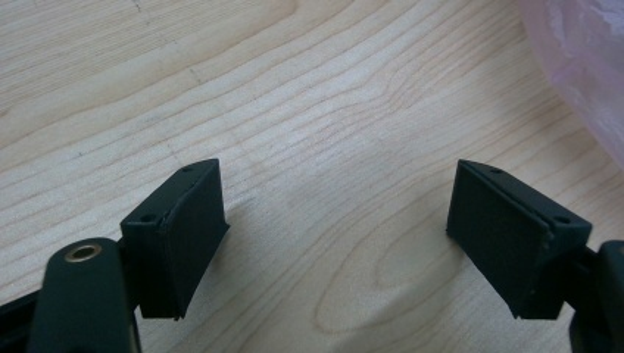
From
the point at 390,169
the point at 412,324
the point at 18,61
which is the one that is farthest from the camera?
the point at 18,61

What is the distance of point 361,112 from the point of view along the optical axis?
0.125 meters

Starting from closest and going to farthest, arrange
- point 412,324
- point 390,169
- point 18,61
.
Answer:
point 412,324 < point 390,169 < point 18,61

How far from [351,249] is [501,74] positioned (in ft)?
0.331

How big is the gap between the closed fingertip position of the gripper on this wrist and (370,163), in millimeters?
17

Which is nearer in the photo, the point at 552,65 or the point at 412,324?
the point at 412,324

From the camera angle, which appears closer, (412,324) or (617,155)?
(412,324)

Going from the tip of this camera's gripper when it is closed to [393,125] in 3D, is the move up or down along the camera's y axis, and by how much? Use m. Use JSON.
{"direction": "up", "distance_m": 0.027}

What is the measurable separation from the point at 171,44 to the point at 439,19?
12.4 centimetres

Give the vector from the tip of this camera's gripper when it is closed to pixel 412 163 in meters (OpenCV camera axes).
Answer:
(0.027, -0.012, 0.002)

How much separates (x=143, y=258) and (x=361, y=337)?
0.062 meters

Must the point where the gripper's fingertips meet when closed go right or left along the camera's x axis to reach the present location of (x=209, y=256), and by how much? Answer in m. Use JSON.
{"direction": "left", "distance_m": 0.036}

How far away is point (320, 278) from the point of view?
97mm

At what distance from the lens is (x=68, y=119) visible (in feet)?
0.403

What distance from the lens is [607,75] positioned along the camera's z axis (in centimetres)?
12.8

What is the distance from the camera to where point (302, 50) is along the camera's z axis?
0.459ft

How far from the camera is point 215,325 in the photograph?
91mm

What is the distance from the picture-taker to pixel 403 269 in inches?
3.88

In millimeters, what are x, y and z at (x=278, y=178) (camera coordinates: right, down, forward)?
(-12, 1, 112)

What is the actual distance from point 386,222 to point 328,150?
3.3cm

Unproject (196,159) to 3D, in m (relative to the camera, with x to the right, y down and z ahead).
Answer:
(-0.042, -0.006, 0.116)

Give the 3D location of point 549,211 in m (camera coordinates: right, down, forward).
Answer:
(0.047, 0.007, 0.063)

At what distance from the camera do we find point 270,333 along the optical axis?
90mm

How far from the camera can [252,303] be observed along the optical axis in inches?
3.70

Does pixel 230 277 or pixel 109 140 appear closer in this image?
pixel 230 277

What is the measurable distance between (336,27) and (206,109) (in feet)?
0.233

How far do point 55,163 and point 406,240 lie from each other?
126mm
